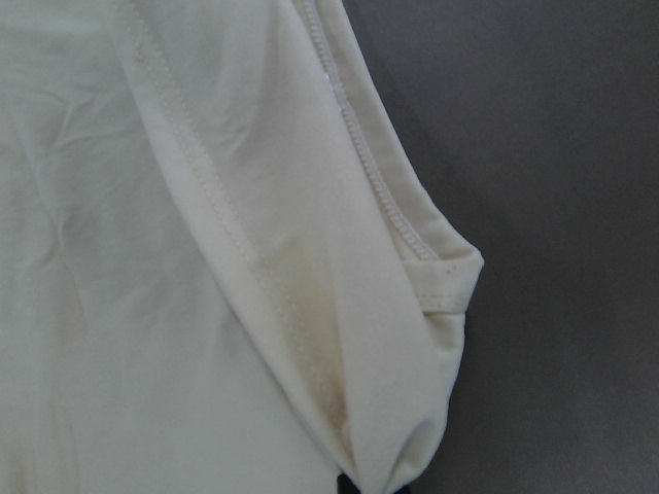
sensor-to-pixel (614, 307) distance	18.3 cm
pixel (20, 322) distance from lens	24.3 cm
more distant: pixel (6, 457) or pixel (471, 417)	Pixel (6, 457)
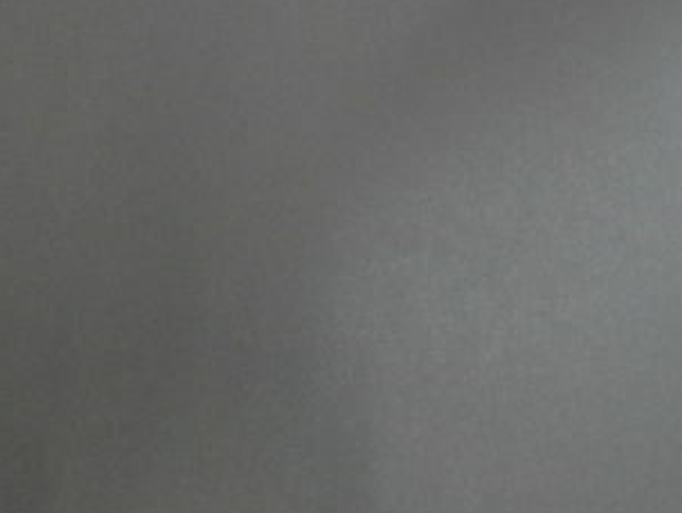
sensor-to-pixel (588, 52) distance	28.8 cm
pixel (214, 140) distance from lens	24.4 cm
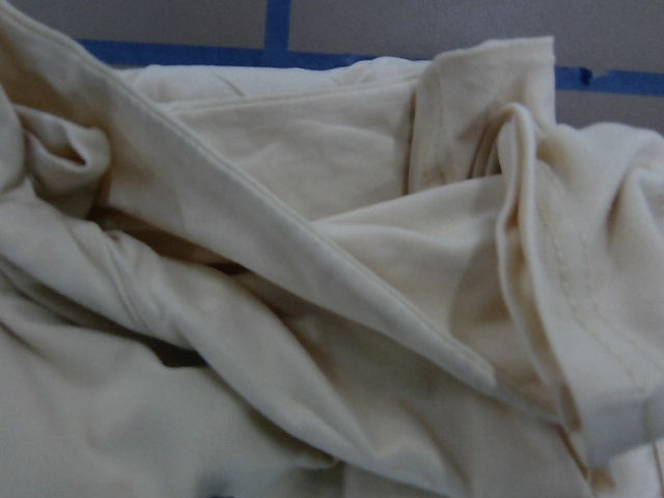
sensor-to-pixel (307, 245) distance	12.5 cm
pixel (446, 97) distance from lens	15.6 cm
